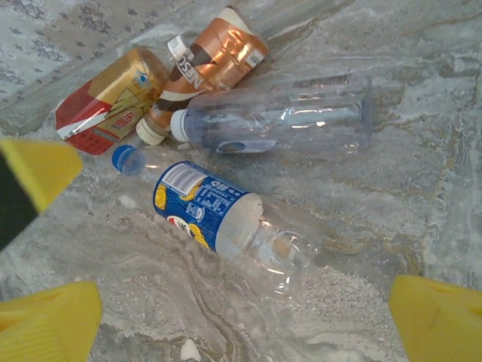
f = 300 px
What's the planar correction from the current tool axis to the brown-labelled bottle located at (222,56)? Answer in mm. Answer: Shift 18 mm left and 61 mm up.
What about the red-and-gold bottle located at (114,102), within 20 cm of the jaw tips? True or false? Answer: False
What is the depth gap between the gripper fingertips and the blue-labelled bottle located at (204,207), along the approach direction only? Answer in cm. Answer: 12.3 cm.
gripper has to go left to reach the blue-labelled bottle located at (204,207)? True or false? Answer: True
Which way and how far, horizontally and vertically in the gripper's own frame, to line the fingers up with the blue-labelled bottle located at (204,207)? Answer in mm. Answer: The gripper should go 29 mm left and 40 mm down.
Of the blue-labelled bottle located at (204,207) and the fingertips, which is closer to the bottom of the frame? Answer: The fingertips are closer to the bottom edge than the blue-labelled bottle located at (204,207).
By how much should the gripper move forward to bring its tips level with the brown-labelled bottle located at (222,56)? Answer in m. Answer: 0.217 m.
